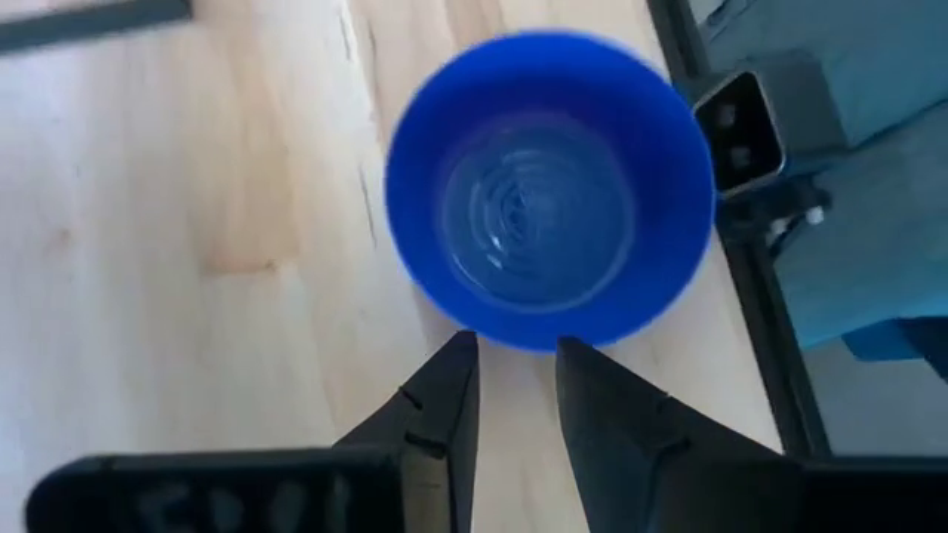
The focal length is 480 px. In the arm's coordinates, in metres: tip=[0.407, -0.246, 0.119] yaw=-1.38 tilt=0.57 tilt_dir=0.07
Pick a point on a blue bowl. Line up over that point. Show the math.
Blue bowl: pixel (551, 194)
Going straight down, the gripper lands at: (485, 364)
Offset right in the image ~ 0.029 m
Offset up in the image ~ 0.074 m
Image right, in the arm's axes = (cos(yaw), sin(yaw)) = (cos(-1.38), sin(-1.38)) = (0.190, -0.982)
Image up, in the arm's axes = (-sin(yaw), cos(yaw)) = (0.982, 0.190)
Move = offset right * image right + offset up * image up = 0.029 * (0.190, -0.982) + 0.074 * (0.982, 0.190) = (0.078, -0.014) m
Goal = tip + move = (0.407, -0.246) + (0.078, -0.014) = (0.485, -0.260) m
Distance to move = sqrt(0.078**2 + (-0.014)**2) = 0.079 m
Lined up before moving (within 0.02 m)? 0.079 >= 0.02, so no
